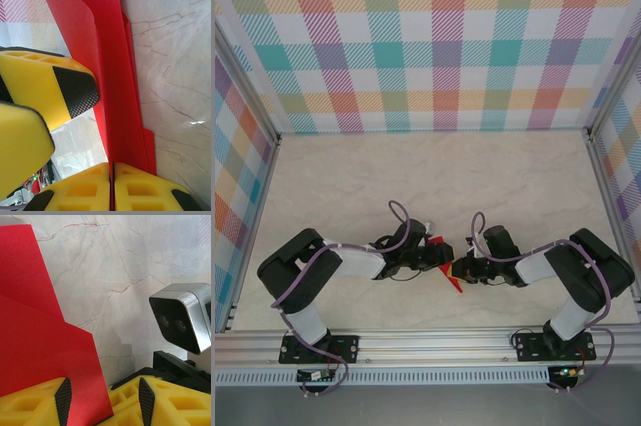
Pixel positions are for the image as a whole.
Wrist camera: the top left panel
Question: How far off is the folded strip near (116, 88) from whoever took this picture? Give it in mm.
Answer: 78 mm.

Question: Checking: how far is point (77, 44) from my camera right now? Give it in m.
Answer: 0.101 m.

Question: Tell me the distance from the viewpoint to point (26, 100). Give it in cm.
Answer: 9.5 cm.

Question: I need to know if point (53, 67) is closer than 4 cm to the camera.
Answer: No.

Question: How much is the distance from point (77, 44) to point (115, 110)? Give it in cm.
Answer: 4.7 cm.

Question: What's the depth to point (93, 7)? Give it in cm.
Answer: 7.6 cm.

